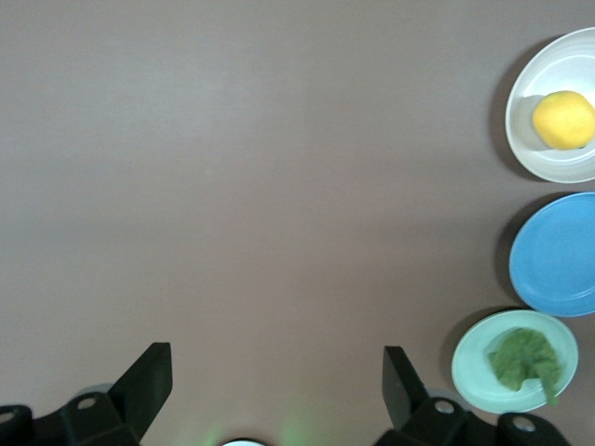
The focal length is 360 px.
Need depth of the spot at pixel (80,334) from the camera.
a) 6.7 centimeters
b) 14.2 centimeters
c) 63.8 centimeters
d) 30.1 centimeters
c)
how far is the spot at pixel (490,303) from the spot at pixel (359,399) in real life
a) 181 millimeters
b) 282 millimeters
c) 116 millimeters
b)
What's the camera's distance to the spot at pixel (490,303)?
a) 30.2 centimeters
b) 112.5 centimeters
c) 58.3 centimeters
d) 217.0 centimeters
c)
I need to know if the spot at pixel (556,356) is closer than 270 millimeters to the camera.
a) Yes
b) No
b)
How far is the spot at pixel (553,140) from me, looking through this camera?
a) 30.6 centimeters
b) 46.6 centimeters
b)
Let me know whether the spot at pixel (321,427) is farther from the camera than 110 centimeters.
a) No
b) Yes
a)
